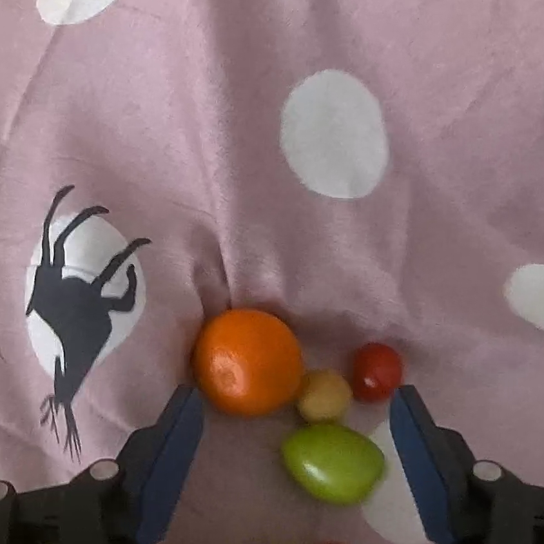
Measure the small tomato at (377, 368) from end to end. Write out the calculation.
True size ≈ 2.9 cm
Endpoints: (375, 402), (379, 343)
Size in pixels = √((379 - 375)² + (402 - 343)²) = 59 px
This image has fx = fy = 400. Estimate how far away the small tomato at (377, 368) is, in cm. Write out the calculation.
Depth = focal length × true size / size in pixels = 400 × 2.9 / 59 = 19.7 cm
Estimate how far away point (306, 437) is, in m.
0.15
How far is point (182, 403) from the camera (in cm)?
10.2
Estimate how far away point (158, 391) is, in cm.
13.2
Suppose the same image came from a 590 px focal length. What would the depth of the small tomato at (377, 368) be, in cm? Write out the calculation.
Depth = focal length × true size / size in pixels = 590 × 2.9 / 59 = 29.0 cm
